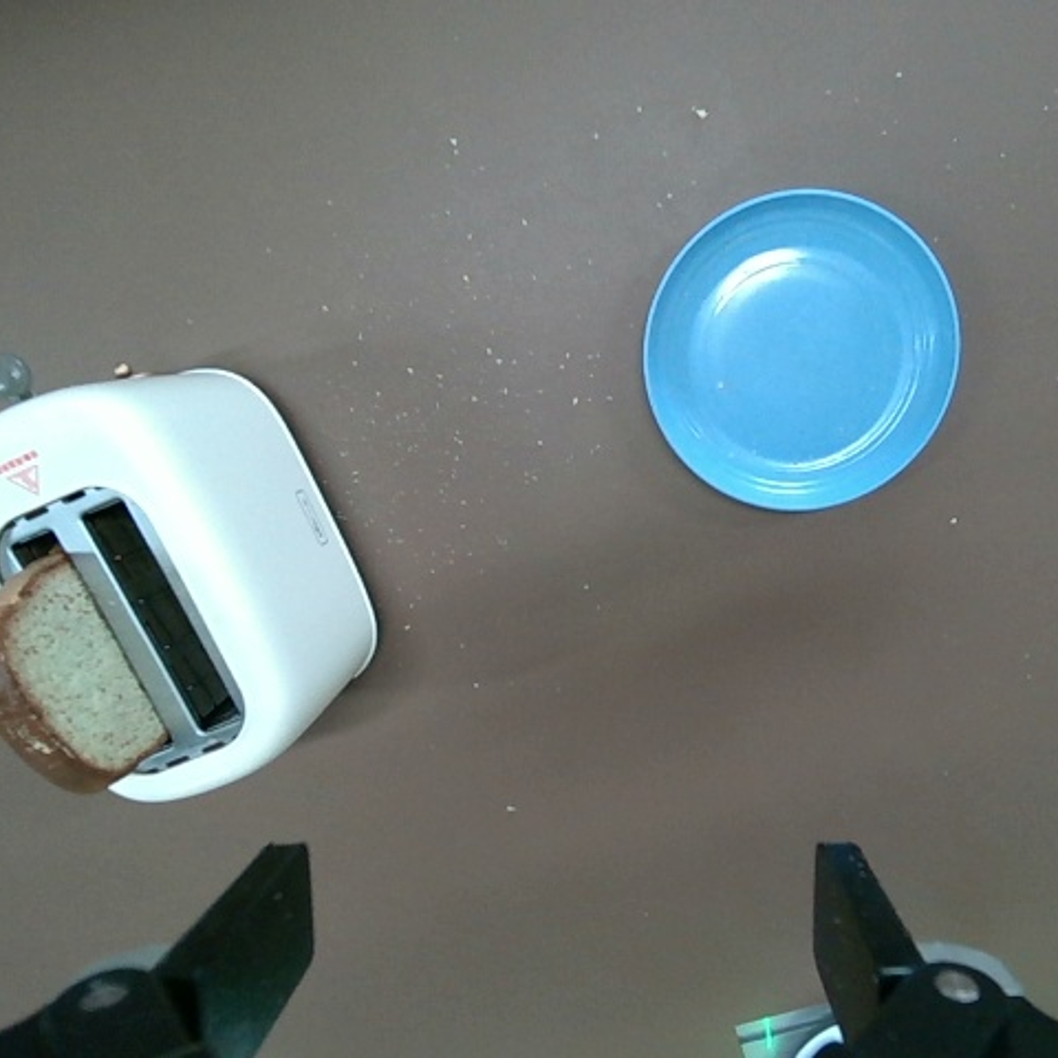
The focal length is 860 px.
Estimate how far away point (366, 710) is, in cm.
62.0
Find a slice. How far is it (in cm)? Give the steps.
Pixel: (47, 671)
Edges: (0, 592), (113, 781)
Apparent span = sqrt((113 - 0)^2 + (781 - 592)^2) = 220 px
True span ≈ 10.1 cm
Distance from the camera = focal length * true span / apparent span = 860 * 10.1 / 220 = 39.5 cm
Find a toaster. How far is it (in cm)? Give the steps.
Pixel: (175, 486)
Edges: (66, 388), (266, 761)
Apparent span = sqrt((266 - 66)^2 + (761 - 388)^2) = 423 px
True span ≈ 21.3 cm
Distance from the camera = focal length * true span / apparent span = 860 * 21.3 / 423 = 43.3 cm
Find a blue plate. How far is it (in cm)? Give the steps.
Pixel: (801, 353)
Edges: (687, 464), (916, 235)
Apparent span = sqrt((916 - 687)^2 + (464 - 235)^2) = 324 px
True span ≈ 19.7 cm
Distance from the camera = focal length * true span / apparent span = 860 * 19.7 / 324 = 52.3 cm
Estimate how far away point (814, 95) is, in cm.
52.1
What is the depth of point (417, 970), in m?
0.670
